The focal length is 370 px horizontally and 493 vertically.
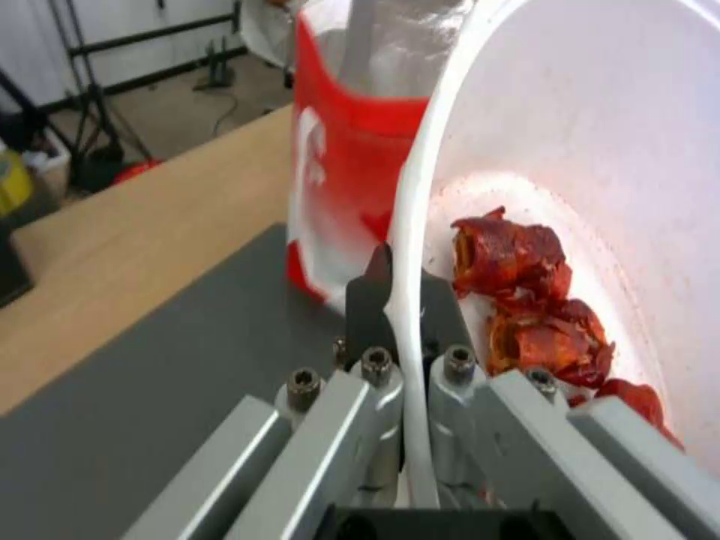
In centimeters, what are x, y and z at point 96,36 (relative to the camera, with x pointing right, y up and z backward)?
(-173.7, 115.7, -238.0)

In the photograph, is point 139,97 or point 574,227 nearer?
point 574,227

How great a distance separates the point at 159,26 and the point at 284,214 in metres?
2.720

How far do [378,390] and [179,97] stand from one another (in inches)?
114.10

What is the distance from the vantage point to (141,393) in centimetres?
42.5

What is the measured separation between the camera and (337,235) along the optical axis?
1.227 feet

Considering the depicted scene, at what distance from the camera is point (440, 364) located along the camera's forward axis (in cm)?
10.3

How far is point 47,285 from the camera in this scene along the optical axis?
49.8 cm

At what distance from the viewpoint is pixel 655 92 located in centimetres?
18.4

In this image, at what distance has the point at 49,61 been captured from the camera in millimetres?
2236

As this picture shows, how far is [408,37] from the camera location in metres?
0.512

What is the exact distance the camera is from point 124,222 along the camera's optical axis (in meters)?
0.587

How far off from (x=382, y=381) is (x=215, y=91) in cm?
292.7

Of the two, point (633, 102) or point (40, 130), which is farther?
point (40, 130)

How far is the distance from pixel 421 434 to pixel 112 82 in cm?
314.9

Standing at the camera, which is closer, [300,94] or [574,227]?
[574,227]

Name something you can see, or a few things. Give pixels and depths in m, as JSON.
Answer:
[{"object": "red-and-white takeout bag", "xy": [337, 165], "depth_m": 0.314}]

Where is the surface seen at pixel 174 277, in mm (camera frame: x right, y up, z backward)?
(-272, -8, -534)
